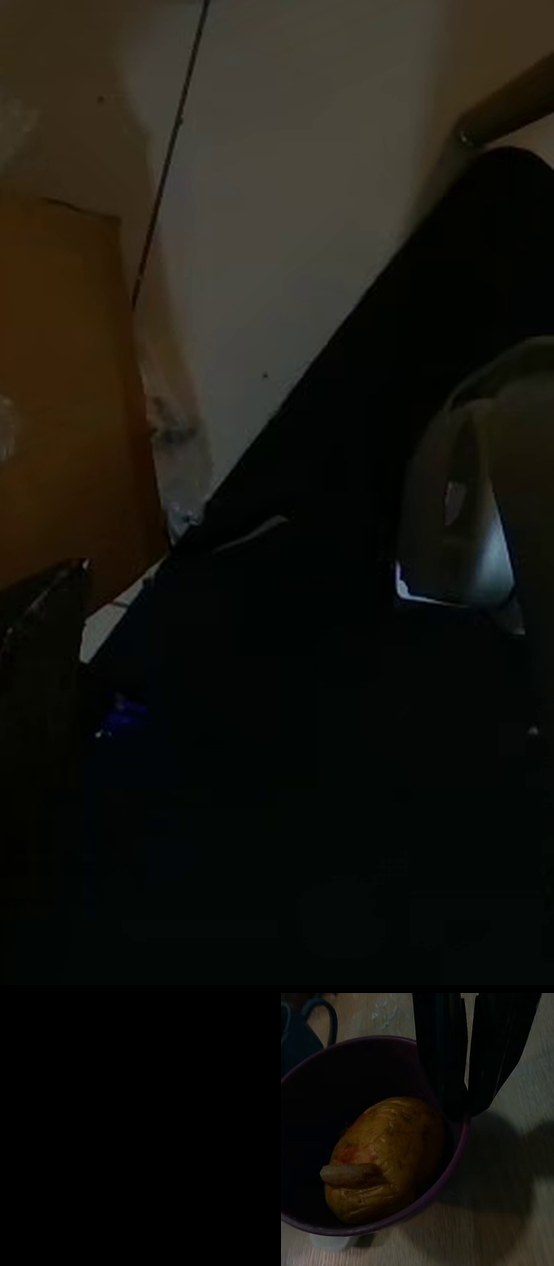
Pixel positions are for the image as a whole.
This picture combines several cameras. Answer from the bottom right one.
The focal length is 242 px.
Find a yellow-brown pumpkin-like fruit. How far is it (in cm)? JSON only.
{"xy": [383, 1164], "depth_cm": 10.2}
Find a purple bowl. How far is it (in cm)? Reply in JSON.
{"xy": [282, 1194], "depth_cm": 10.3}
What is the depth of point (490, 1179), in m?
0.13
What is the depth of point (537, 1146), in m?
0.13
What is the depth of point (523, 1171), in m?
0.12
